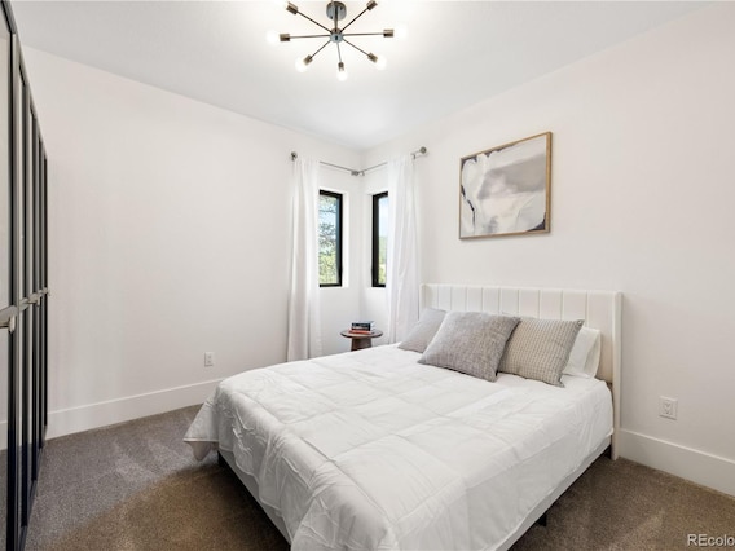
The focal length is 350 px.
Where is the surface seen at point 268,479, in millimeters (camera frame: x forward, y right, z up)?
(1354, -389, -797)

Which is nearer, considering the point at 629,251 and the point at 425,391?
the point at 425,391

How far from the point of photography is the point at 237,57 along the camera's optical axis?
232cm

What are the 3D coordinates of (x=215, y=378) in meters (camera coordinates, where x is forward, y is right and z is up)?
(3.07, -1.36, -0.91)

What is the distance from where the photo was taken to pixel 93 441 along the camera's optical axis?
227cm

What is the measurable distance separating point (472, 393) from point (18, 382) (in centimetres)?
194

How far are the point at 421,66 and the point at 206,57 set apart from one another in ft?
4.81

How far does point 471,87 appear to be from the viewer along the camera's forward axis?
8.94 ft

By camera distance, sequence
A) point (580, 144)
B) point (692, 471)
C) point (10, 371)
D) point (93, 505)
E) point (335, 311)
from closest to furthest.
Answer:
point (10, 371) → point (93, 505) → point (692, 471) → point (580, 144) → point (335, 311)

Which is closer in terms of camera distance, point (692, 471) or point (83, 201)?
point (692, 471)

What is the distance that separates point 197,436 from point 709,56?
137 inches

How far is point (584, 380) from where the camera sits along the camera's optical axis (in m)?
2.11

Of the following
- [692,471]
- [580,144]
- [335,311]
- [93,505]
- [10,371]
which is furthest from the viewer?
[335,311]

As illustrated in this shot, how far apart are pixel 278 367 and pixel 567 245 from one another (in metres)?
2.12

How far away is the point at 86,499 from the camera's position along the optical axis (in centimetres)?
170

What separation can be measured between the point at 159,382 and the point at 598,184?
11.6 ft

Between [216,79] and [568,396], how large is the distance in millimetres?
3121

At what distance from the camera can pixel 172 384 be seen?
2839 millimetres

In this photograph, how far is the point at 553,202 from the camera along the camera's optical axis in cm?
253

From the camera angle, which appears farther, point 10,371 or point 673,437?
point 673,437

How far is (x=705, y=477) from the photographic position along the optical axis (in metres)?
1.95

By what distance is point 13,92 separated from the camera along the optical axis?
1.12 metres

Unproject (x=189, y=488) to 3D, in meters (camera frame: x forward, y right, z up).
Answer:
(1.81, -0.94, -1.12)
